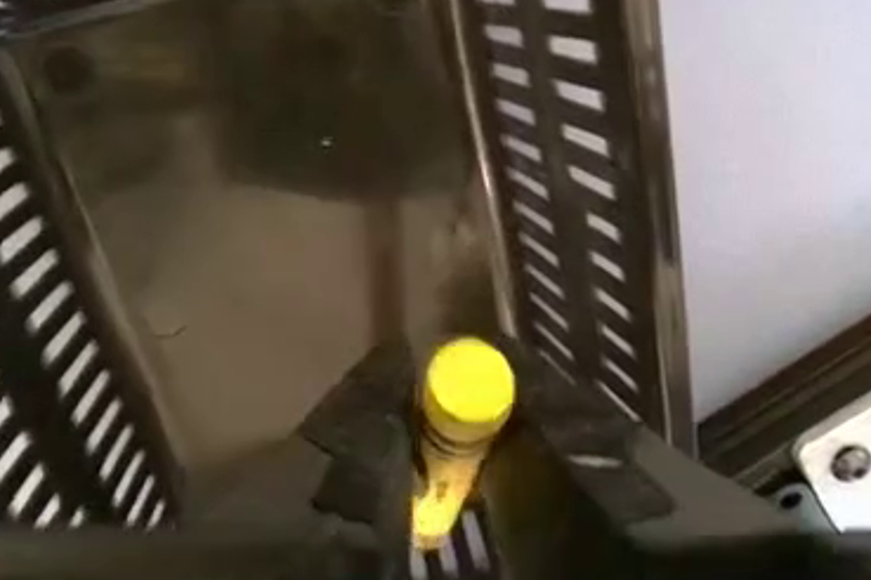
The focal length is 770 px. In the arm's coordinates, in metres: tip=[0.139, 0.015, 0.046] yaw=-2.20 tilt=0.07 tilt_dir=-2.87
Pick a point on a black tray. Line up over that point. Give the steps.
Black tray: pixel (237, 173)
Where the gripper would land: (418, 232)
Gap right in the picture: about -0.035 m
Gap up in the picture: about 0.013 m
Picture right, in the arm's axes = (cos(yaw), sin(yaw)) = (cos(-2.20), sin(-2.20)) = (-0.589, -0.808)
Picture up, in the arm's axes = (-sin(yaw), cos(yaw)) = (0.808, -0.589)
Move = gap right * picture right + gap up * picture up = -0.035 * (-0.589, -0.808) + 0.013 * (0.808, -0.589) = (0.031, 0.021) m
Goal = tip + move = (0.139, 0.015) + (0.031, 0.021) = (0.170, 0.036) m
Distance to move = sqrt(0.031^2 + 0.021^2) = 0.037 m
Already lined up (within 0.02 m)? 0.037 >= 0.02, so no
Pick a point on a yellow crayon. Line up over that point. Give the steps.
Yellow crayon: pixel (456, 418)
Where the gripper would land: (418, 232)
Gap right in the picture: about -0.004 m
Gap up in the picture: about 0.013 m, ignoring height (the point only appears below the landing spot because of the viewpoint)
Picture right, in the arm's axes = (cos(yaw), sin(yaw)) = (cos(-2.20), sin(-2.20)) = (-0.589, -0.808)
Picture up, in the arm's axes = (-sin(yaw), cos(yaw)) = (0.808, -0.589)
Move = gap right * picture right + gap up * picture up = -0.004 * (-0.589, -0.808) + 0.013 * (0.808, -0.589) = (0.013, -0.004) m
Goal = tip + move = (0.139, 0.015) + (0.013, -0.004) = (0.152, 0.011) m
Distance to move = sqrt(0.013^2 + (-0.004)^2) = 0.014 m
Already lined up (within 0.02 m)? 0.014 < 0.02, so yes
